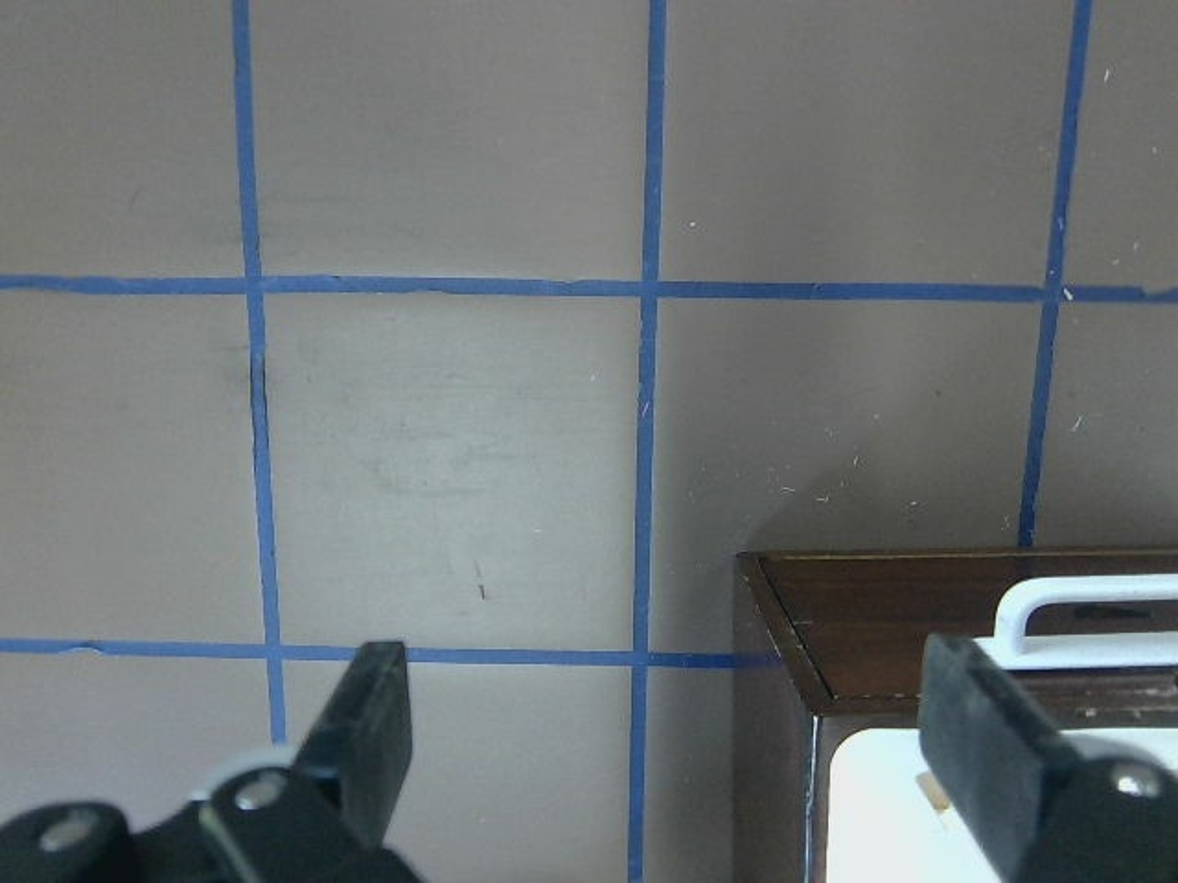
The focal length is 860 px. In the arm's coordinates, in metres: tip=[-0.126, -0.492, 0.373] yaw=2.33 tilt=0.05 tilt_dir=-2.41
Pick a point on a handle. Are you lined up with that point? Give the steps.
Handle: at (1151, 587)
Going straight down, the gripper lands at: (635, 407)
Offset right in the picture ≈ 0.232 m
Offset up in the picture ≈ -0.070 m
Picture right, in the arm's axes = (cos(yaw), sin(yaw)) = (cos(2.33), sin(2.33)) = (-0.688, 0.725)
Picture up, in the arm's axes = (-sin(yaw), cos(yaw)) = (-0.725, -0.688)
Move = offset right · picture right + offset up · picture up = 0.232 · (-0.688, 0.725) + (-0.070) · (-0.725, -0.688) = (-0.109, 0.216) m
Target = tip + move = (-0.126, -0.492) + (-0.109, 0.216) = (-0.235, -0.276) m
Length of the move = √((-0.109)² + 0.216²) = 0.242 m
Lined up (within 0.02 m)? 0.242 ≥ 0.02, so no
